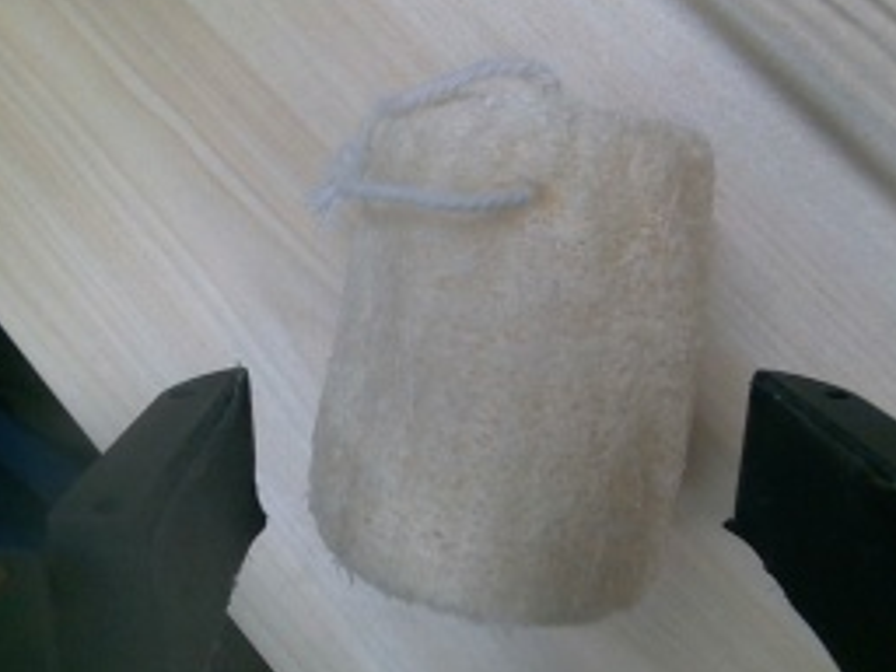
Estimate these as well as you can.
Query: Tell me how wide the pale beige loofah sponge seen at (512, 362) is. Tell me briefly.
Result: I'd put it at 5.8 centimeters.
Query: Tell me how far into the scene the pale beige loofah sponge seen at (512, 362) sits, measured from the camera. Tell me briefly.
Result: It's roughly 11.1 centimeters from the lens.
